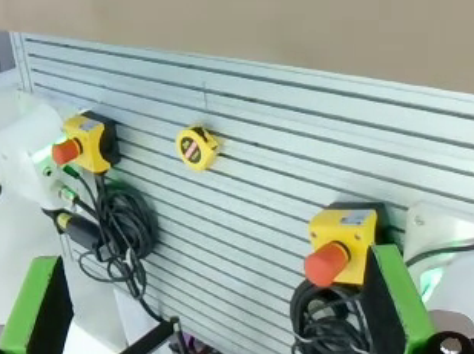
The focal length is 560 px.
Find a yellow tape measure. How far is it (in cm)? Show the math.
Pixel: (198, 146)
Endpoints: (181, 131), (212, 162)
Size in the image = √((212 − 181)² + (162 − 131)²) = 44 px
Real size ≈ 6.2 cm
Distance = focal length × real size / size in the image = 560 × 6.2 / 44 = 78.9 cm
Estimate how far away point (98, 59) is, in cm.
87.5
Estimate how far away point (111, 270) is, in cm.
105.0
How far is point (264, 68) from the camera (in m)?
0.648
